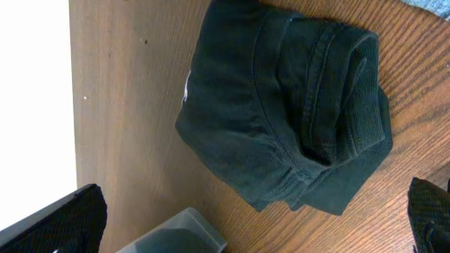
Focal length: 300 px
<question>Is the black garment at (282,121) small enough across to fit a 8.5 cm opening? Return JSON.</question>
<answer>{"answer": false}</answer>
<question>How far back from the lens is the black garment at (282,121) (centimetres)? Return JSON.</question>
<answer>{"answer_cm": 18.9}</answer>
